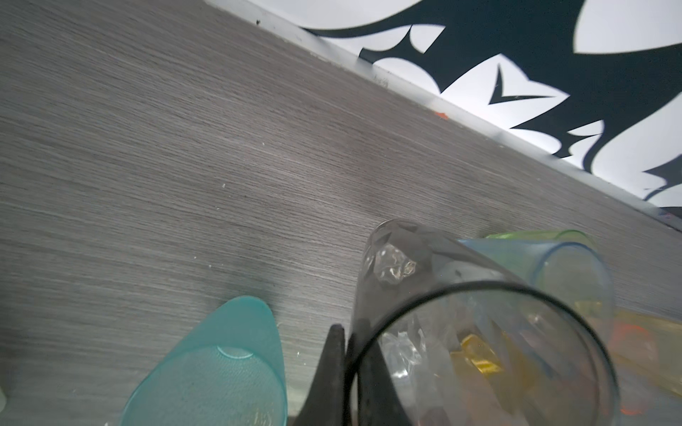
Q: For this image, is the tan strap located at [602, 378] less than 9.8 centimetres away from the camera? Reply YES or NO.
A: Not visible.
Q: So how far away from us is the table located at [185, 147] in this picture? I need it in centimetres. Just the number.
A: 22.6
